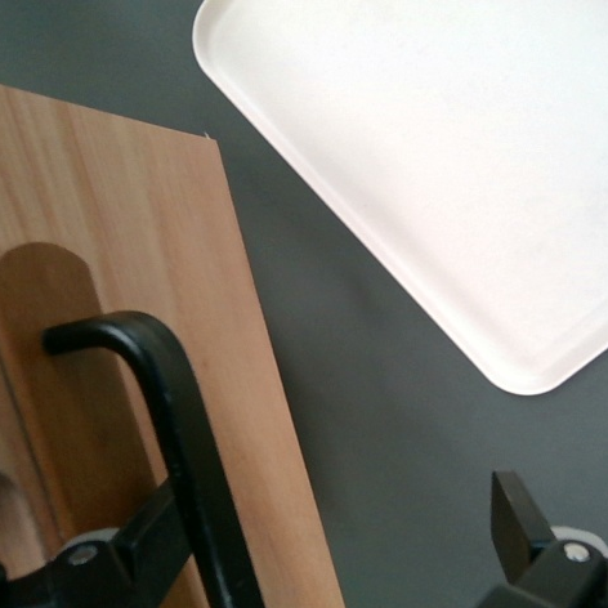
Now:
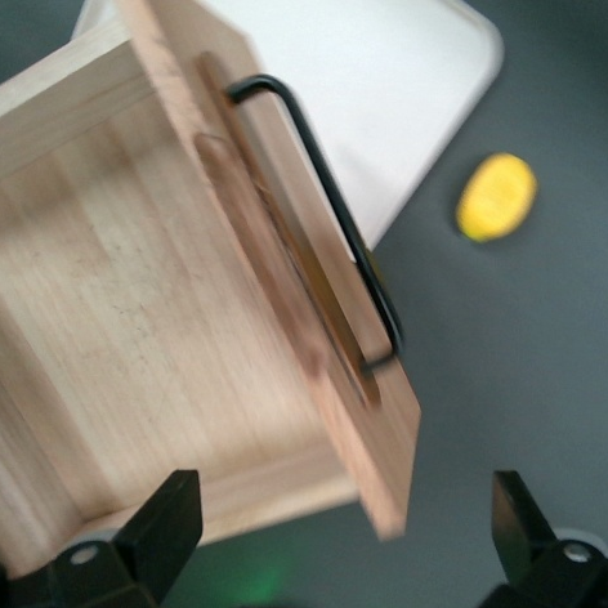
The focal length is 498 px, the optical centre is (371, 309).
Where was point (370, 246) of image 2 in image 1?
[557, 375]
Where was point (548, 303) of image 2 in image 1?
out of view
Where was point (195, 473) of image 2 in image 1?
on the gripper
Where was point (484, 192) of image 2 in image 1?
out of view
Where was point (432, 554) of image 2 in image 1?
out of view
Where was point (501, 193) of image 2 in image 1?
out of view
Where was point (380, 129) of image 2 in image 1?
out of view
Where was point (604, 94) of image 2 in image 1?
out of view
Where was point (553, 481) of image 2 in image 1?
out of view
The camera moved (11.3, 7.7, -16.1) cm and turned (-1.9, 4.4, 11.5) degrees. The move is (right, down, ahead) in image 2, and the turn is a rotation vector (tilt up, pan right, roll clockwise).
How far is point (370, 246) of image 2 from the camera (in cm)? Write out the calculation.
In image 1: (557, 375)
Lens distortion: small
Corrected for the turn = (557, 375) rotated by (1.9, -4.4, -11.5) degrees = (522, 323)
Parallax in x = 522 - 370 = 152 px
Pixels from centre = 522 - 371 = 151 px
Depth = (focal length · move right - pixels from centre · move ahead) / parallax = (498 · 11.3 - 151 · (-16.1)) / 152 = (5627.4 - (-2431.1)) / 152 = 8058.5 / 152 = 53.0 cm
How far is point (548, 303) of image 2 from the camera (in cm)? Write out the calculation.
In image 1: out of view, so can't triangulate
Depth ≈ 51.2 cm
